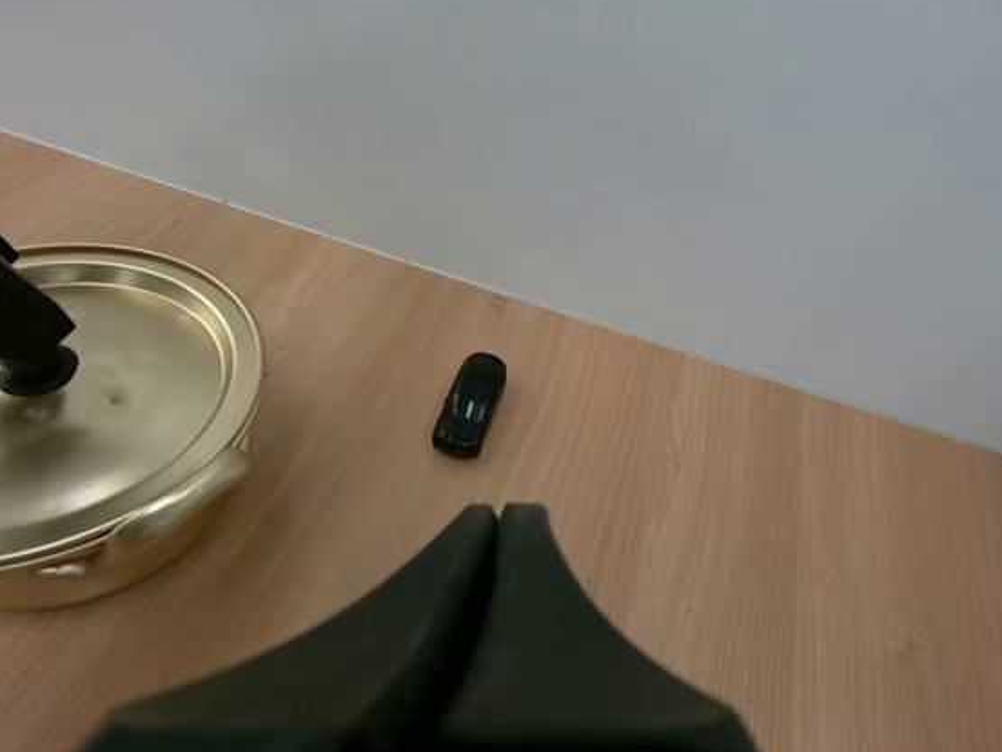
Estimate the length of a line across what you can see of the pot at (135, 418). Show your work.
True span ≈ 15.6 cm
Edge pixels: (130, 249), (130, 582)
Apparent span = 582 − 249 = 333 px
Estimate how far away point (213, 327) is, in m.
0.33
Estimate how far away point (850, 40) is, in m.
0.33
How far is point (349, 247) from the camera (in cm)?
49.2
